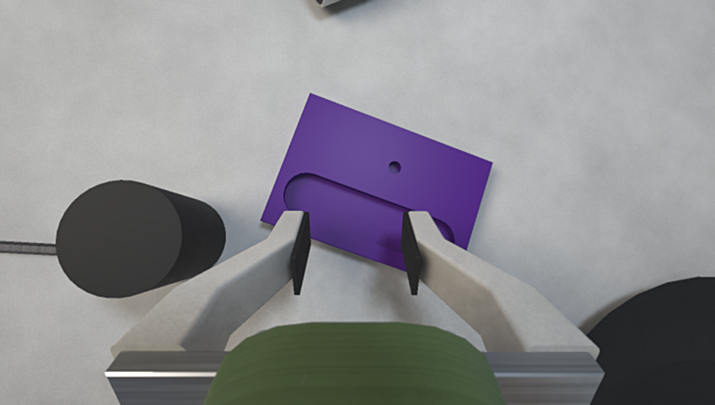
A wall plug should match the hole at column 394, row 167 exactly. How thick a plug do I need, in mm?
~6 mm
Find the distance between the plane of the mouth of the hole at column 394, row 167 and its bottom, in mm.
~5 mm
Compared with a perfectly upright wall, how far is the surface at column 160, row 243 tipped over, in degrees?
~90°
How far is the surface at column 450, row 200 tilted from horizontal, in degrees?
~0°
